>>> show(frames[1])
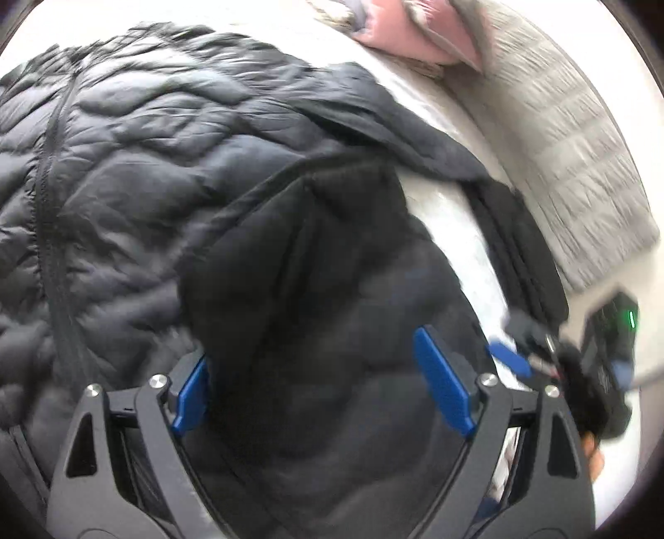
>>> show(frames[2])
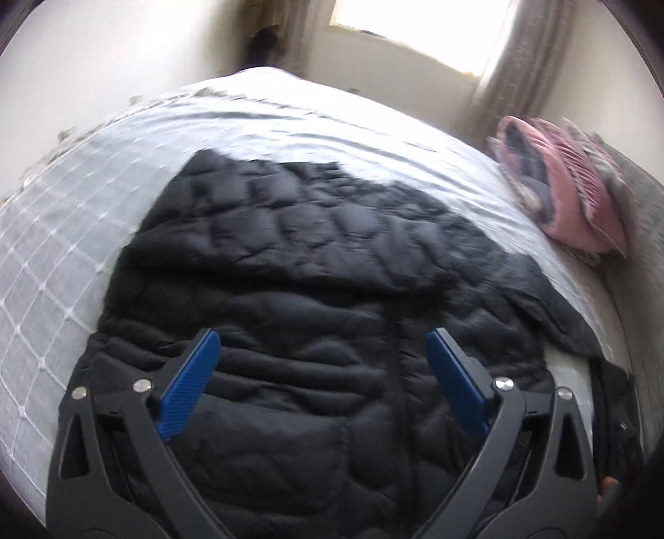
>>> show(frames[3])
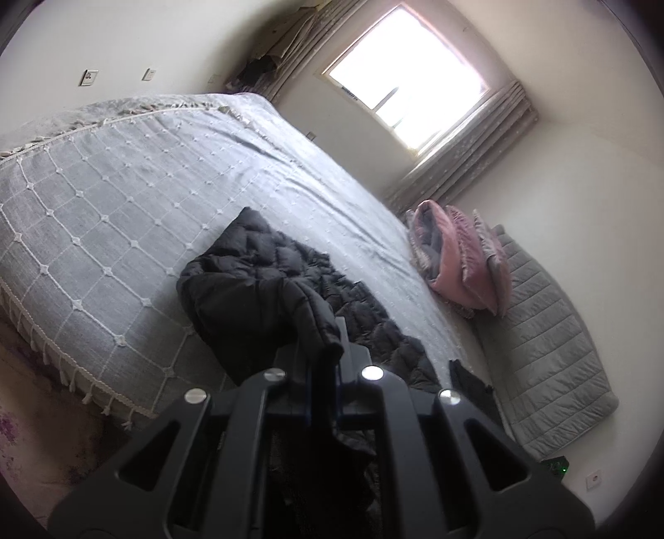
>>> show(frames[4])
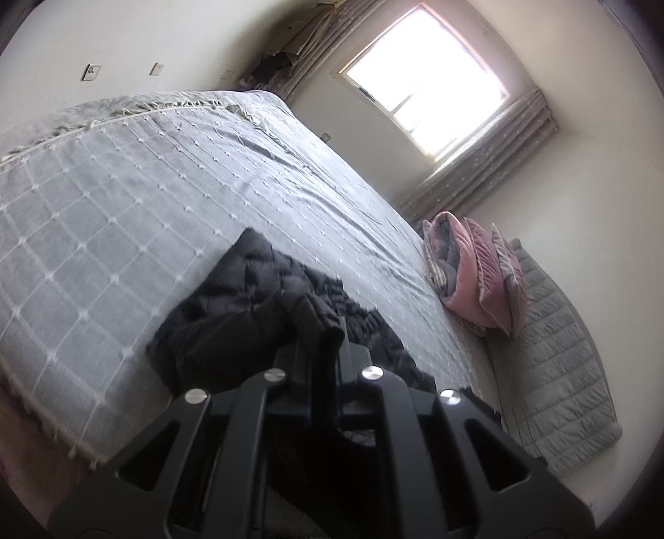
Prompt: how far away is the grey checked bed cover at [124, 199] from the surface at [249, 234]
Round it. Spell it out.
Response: Twenty-four centimetres.

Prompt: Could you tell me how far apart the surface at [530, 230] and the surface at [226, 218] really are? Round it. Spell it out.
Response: Two hundred twenty-nine centimetres.

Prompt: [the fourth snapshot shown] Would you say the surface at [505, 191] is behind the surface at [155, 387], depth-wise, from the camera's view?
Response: Yes.

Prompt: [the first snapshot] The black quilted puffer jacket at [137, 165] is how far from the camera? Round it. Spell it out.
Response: Eleven centimetres.

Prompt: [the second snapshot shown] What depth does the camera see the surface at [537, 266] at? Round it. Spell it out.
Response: Forty centimetres.

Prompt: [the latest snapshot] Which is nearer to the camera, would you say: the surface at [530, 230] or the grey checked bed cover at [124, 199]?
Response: The grey checked bed cover at [124, 199].

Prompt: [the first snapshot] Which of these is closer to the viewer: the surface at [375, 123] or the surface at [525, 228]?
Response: The surface at [375, 123].

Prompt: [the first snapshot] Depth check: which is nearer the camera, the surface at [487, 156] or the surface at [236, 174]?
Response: The surface at [236, 174].

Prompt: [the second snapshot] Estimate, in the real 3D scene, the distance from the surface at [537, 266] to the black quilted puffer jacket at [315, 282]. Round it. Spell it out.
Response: Forty-nine centimetres.

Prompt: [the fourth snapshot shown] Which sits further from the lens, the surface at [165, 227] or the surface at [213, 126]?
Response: The surface at [213, 126].

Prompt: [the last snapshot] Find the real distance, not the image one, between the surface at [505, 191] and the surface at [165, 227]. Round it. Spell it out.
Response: Two hundred ninety-seven centimetres.

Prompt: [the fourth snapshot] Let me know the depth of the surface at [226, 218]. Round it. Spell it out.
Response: Forty-nine centimetres.

